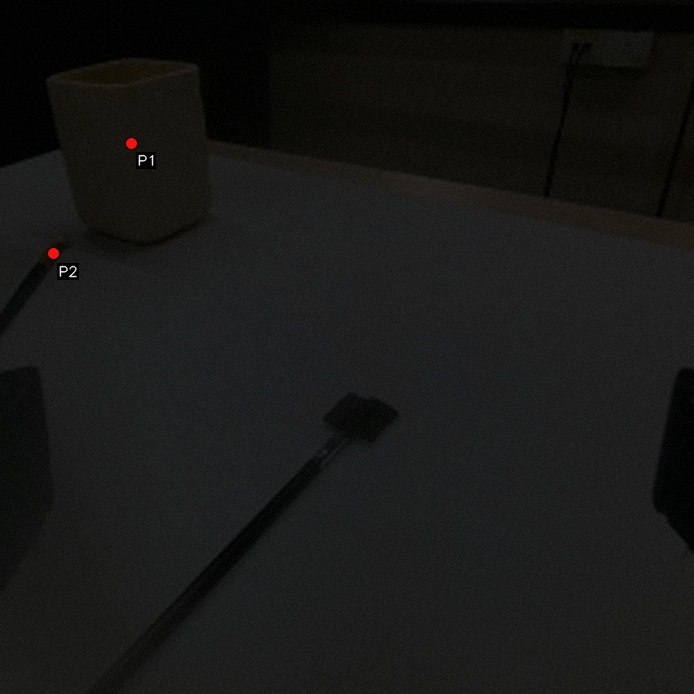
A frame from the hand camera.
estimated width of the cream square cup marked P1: 10.1 cm
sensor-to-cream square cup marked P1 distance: 40.6 cm
